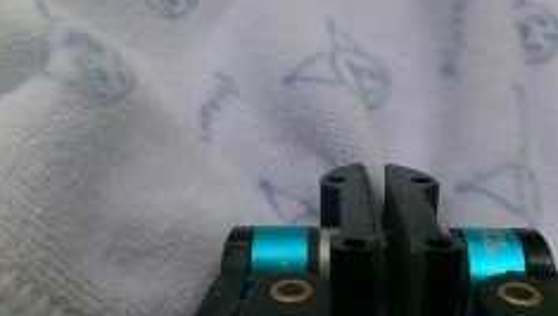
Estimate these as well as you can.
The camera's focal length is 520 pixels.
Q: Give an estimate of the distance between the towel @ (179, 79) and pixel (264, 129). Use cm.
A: 2.3cm
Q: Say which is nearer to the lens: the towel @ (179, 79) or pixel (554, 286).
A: pixel (554, 286)
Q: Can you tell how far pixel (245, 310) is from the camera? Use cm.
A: 6.7cm
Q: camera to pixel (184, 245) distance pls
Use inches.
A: 3.7in
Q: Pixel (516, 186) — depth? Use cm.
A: 10.2cm
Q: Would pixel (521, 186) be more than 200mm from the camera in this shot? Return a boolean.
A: false
